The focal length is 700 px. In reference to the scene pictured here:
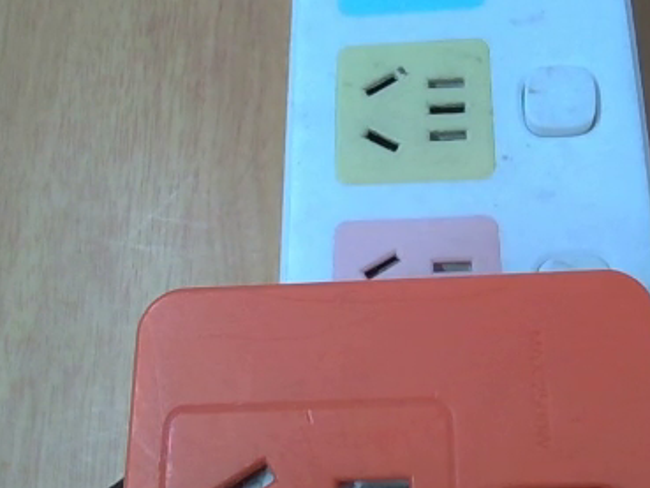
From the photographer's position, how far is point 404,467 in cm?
7.0

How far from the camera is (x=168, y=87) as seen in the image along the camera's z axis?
7.94 inches

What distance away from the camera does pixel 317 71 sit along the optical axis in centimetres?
15.7

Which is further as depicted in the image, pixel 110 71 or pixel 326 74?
pixel 110 71

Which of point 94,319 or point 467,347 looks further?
point 94,319

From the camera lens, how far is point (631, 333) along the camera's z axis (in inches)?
2.81

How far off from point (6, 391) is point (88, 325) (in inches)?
1.03

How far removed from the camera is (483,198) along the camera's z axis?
0.14 m

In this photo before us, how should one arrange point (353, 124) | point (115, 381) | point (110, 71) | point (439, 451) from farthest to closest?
point (110, 71) → point (115, 381) → point (353, 124) → point (439, 451)

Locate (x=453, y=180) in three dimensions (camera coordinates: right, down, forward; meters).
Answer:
(0.027, -0.013, 0.143)

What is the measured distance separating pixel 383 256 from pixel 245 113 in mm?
73

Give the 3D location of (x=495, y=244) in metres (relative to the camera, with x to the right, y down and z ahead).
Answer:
(0.034, 0.000, 0.137)

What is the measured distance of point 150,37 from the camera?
208mm

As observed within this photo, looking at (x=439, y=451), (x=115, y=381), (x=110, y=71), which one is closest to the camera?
(x=439, y=451)

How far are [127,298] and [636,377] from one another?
0.462ft

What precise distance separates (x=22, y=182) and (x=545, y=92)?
14.3cm

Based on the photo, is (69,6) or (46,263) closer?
(46,263)

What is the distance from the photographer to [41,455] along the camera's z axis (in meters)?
0.17

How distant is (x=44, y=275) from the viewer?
191 millimetres

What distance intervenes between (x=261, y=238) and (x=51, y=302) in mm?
57

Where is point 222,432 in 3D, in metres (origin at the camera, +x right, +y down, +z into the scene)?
(-0.011, 0.020, 0.075)

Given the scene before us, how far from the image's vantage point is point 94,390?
178mm
